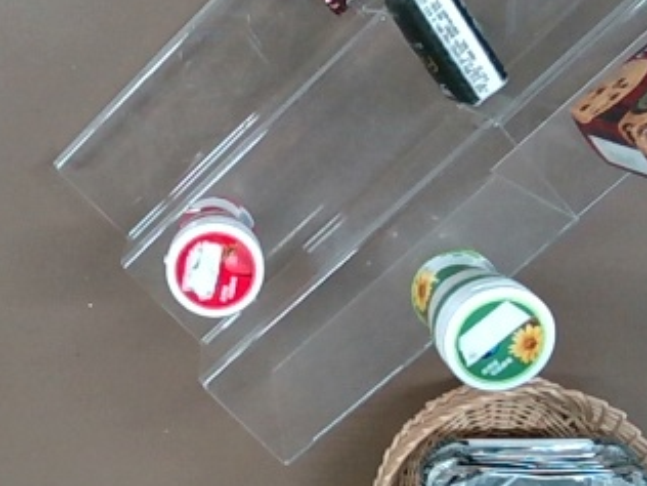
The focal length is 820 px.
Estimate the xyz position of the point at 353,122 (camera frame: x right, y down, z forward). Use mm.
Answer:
(20, -87, 593)

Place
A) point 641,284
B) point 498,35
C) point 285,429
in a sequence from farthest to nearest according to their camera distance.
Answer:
point 641,284 > point 498,35 > point 285,429

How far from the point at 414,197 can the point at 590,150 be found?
0.446 ft

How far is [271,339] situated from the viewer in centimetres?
59.3

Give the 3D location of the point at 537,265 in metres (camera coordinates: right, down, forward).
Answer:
(0.159, 0.017, 0.635)

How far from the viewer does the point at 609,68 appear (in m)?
0.558

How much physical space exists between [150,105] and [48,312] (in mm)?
176

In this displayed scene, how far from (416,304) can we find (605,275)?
22.8 centimetres

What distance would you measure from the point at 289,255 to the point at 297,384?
0.099 metres

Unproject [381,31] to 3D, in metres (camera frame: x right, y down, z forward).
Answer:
(0.039, -0.145, 0.573)

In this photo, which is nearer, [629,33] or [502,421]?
[629,33]

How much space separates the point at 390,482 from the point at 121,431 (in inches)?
8.38

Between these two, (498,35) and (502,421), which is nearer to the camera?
(498,35)

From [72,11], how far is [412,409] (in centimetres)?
39.7

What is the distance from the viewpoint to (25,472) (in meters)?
0.630

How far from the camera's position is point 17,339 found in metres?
0.601

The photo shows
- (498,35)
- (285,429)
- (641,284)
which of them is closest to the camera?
(285,429)

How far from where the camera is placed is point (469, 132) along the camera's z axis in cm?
59.5

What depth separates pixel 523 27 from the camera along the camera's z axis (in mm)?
587

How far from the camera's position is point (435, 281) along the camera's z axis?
45.0cm

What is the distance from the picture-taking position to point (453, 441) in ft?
2.061

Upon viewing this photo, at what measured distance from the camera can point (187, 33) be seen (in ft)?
1.835

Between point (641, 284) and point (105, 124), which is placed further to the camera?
point (641, 284)
